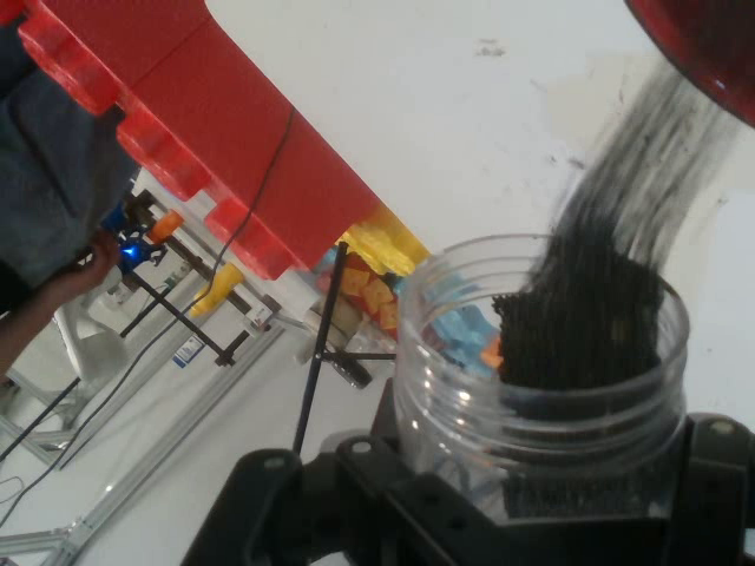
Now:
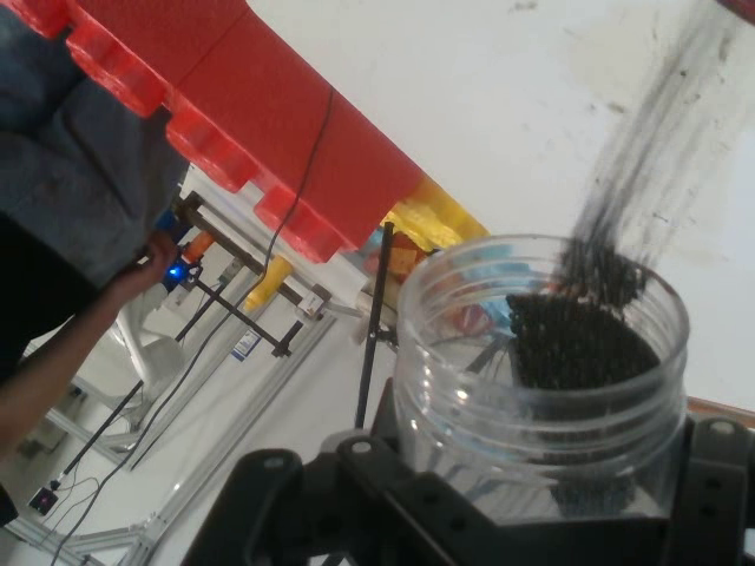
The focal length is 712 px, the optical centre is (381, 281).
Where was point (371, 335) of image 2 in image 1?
[316, 355]
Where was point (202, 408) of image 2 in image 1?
[139, 411]
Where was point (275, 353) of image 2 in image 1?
[218, 361]
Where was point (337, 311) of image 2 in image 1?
[287, 323]
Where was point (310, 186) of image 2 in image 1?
[264, 202]
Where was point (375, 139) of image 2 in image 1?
[335, 159]
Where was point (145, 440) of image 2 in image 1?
[78, 439]
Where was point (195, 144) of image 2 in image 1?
[146, 148]
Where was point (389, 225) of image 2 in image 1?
[344, 245]
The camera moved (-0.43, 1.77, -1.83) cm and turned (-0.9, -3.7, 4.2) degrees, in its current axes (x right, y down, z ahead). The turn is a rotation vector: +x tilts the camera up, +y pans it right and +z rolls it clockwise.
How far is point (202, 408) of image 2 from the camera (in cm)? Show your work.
In image 1: (139, 411)
Lens distortion: small
Corrected for the turn = (139, 411) rotated by (0.9, 3.7, -4.2) degrees = (199, 412)
Disparity in y = 412 - 408 = 4 px, too small to triangulate
Estimated depth: about 346.7 cm
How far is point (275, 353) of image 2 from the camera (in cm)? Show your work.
In image 1: (218, 361)
Lens distortion: small
Corrected for the turn = (218, 361) rotated by (0.9, 3.7, -4.2) degrees = (272, 359)
Disparity in y = 359 - 353 = 6 px, too small to triangulate
Estimated depth: about 221.2 cm
